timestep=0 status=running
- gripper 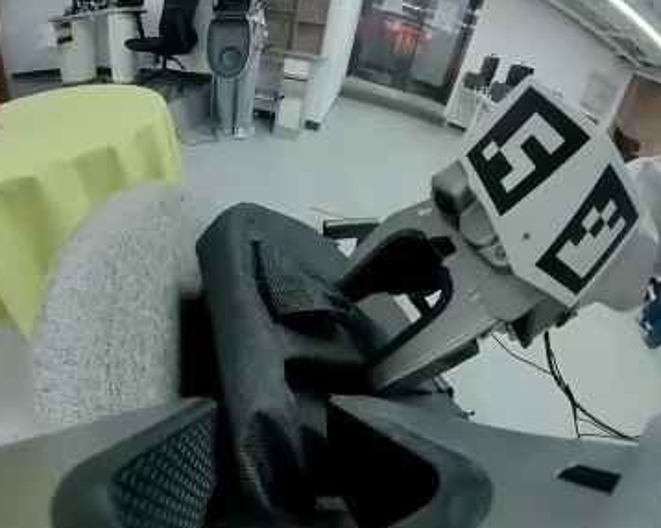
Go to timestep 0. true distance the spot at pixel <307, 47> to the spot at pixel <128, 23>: 1.7 m
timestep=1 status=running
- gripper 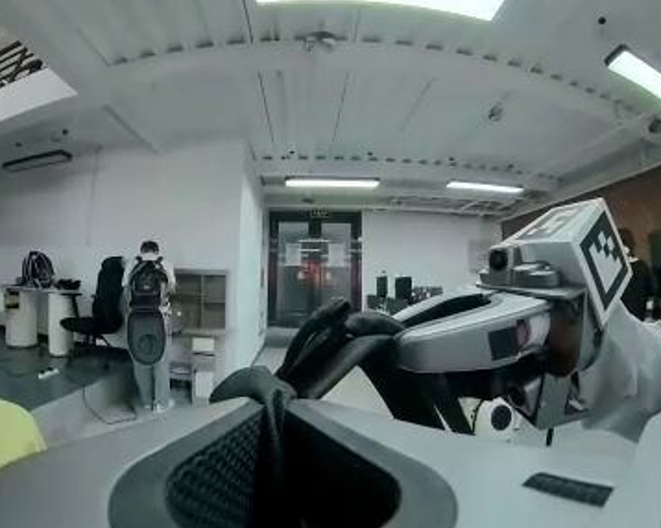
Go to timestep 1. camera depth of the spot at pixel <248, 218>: 3.2 m
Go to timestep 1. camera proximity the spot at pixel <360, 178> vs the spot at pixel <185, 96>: the spot at pixel <185, 96>
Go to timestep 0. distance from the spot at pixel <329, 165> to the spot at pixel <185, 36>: 1.8 m
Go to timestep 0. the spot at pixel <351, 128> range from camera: 2.9 m
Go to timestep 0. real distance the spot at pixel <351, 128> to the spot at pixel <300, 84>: 1.0 m
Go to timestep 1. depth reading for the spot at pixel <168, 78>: 1.6 m
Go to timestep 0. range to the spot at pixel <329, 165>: 2.1 m
